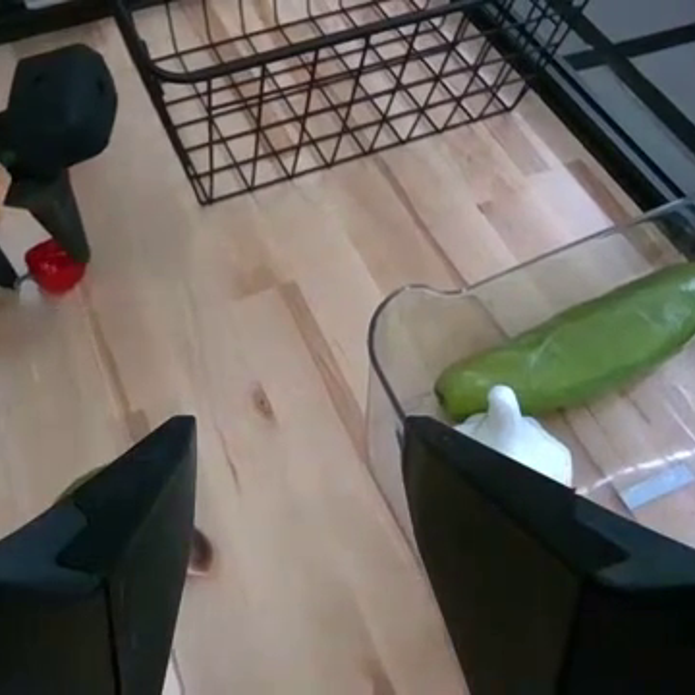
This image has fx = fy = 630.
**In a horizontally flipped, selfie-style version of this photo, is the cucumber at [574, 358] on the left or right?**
left

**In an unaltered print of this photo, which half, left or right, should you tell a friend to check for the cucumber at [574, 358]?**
right

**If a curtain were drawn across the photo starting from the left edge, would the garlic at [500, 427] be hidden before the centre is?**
no

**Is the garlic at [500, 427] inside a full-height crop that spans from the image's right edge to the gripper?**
yes

